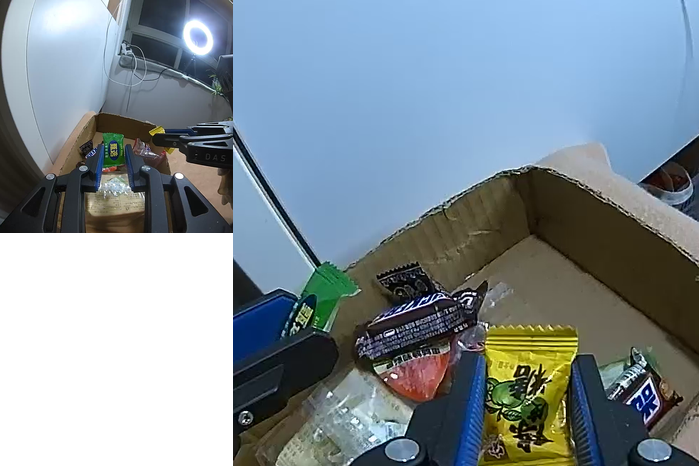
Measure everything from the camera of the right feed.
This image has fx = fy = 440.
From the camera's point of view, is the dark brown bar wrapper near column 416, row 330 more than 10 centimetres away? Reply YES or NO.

YES.

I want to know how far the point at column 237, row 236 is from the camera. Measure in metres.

0.233 metres.

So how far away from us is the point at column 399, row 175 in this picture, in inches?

11.6 inches.

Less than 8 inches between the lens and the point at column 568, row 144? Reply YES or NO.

NO.

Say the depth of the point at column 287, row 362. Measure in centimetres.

12.5 centimetres.

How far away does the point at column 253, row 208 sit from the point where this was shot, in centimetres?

23.3 centimetres.

